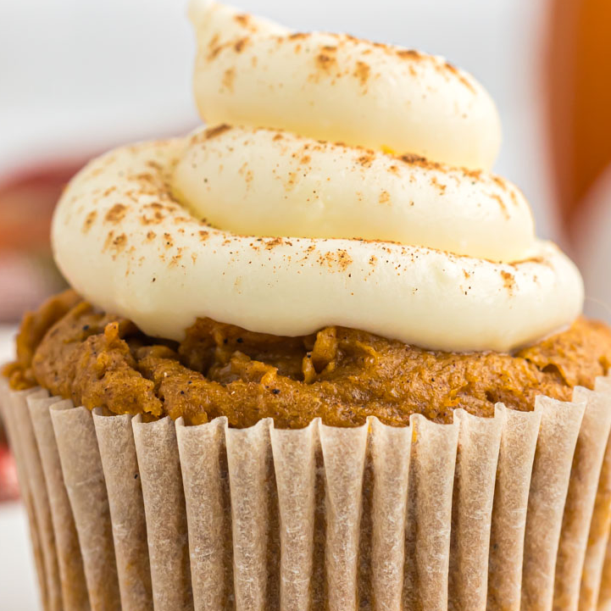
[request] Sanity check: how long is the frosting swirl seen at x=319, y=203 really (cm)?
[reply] I'd guess 5.3 cm.
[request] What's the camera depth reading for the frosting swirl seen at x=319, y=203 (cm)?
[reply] Estimated at 27.7 cm.
